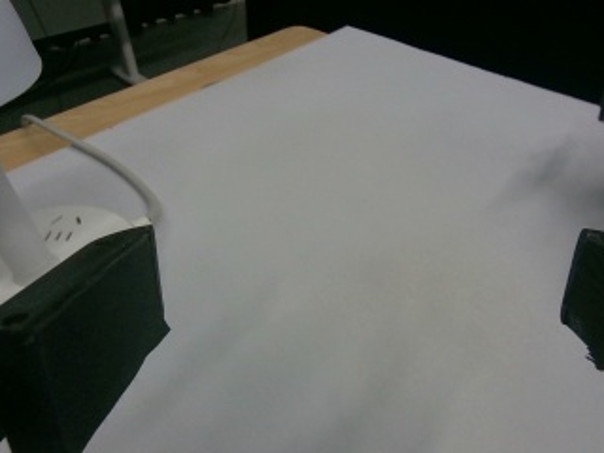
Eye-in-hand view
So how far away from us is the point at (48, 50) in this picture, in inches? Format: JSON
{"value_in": 65.7}
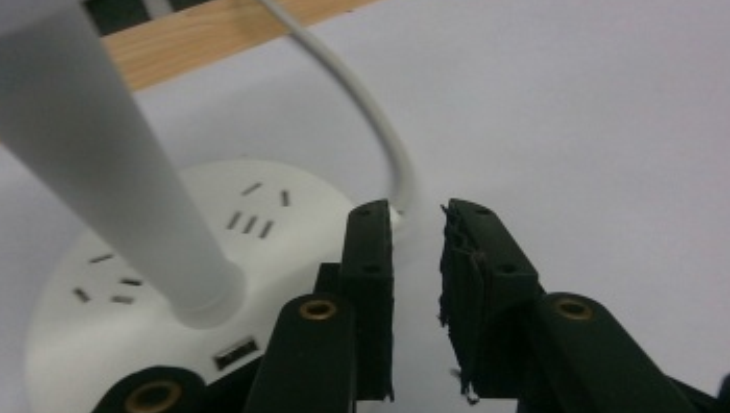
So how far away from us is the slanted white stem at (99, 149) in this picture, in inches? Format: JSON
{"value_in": 3.3}
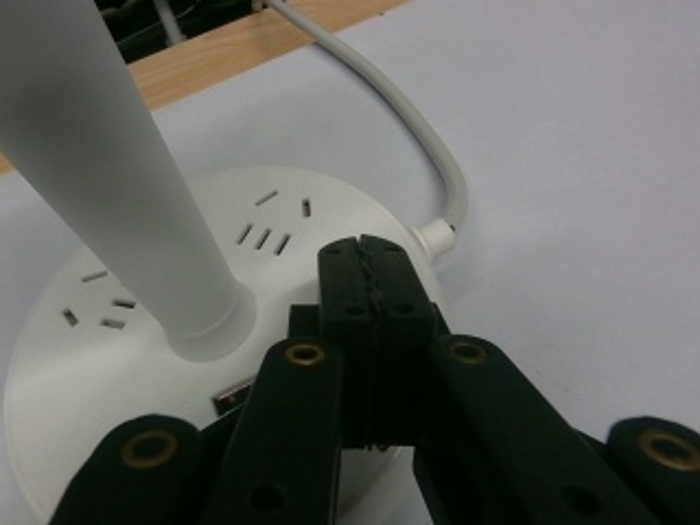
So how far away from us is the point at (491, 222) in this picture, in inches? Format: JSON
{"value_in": 6.6}
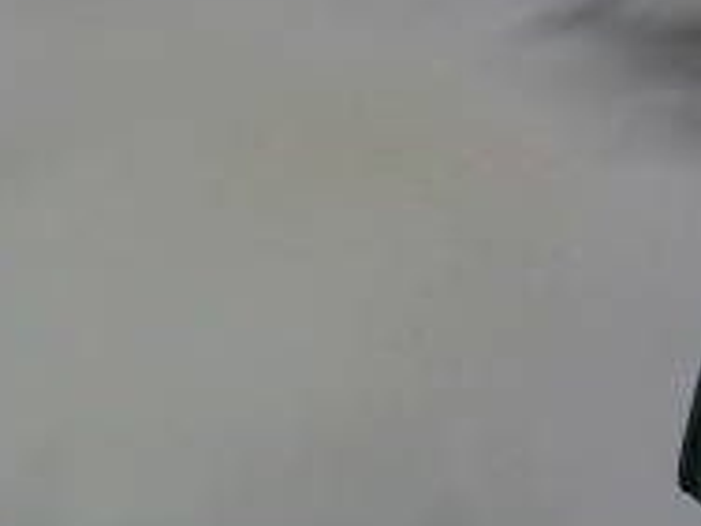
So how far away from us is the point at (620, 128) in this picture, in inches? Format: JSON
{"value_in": 13.4}
